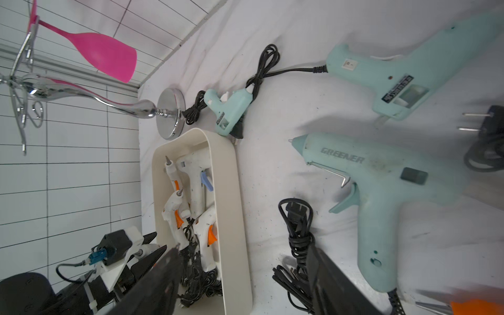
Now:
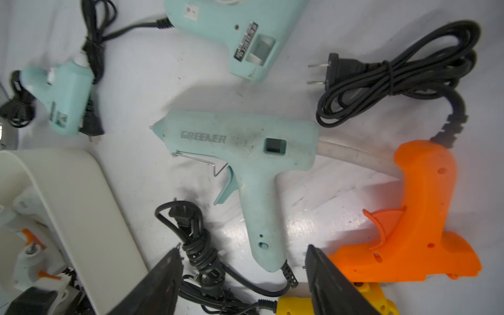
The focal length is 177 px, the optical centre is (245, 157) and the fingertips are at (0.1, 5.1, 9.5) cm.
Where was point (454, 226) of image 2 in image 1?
out of view
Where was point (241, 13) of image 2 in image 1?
[397, 68]
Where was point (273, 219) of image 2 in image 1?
[393, 241]
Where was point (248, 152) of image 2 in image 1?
[384, 175]
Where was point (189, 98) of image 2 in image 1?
[324, 124]
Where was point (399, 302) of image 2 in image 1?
out of view
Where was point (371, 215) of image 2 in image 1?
out of view
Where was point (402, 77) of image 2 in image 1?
out of view
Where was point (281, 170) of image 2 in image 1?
[414, 199]
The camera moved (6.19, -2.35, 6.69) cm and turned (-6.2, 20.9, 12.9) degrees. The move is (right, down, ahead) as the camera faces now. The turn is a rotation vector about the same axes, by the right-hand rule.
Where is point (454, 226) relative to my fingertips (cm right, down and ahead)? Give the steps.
In image 1: out of view, so can't triangulate
Estimated depth ≈ 14.5 cm
Right of the camera ≈ 17.2 cm
Down from the camera ≈ 5.3 cm
Offset = (right, down, depth) − fingertips = (17.2, 5.3, 14.5) − (0.1, 5.1, 9.5) = (17.1, 0.2, 5.0) cm
If I closed now, would that point be between the fingertips? no
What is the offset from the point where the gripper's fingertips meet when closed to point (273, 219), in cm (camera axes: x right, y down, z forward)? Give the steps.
In image 1: (393, 241)
Lens distortion: small
Corrected for the turn = (393, 241) rotated by (6.2, -20.9, -12.9) degrees = (313, 184)
Parallax in x = 313 − 273 = 40 px
Pixels from centre = 313 − 245 = 68 px
Depth = (focal length × move right − pixels from centre × move ahead) / parallax = (177 × 6.19 − 68 × 6.69) / 40 = (1095.63 − 454.92) / 40 = 640.71 / 40 = 16.0 cm
Right of the camera ≈ 2.6 cm
Down from the camera ≈ 5.3 cm
Offset = (right, down, depth) − fingertips = (2.6, 5.3, 16.0) − (0.1, 5.1, 9.5) = (2.5, 0.2, 6.5) cm
If I closed now, would that point be between the fingertips? no
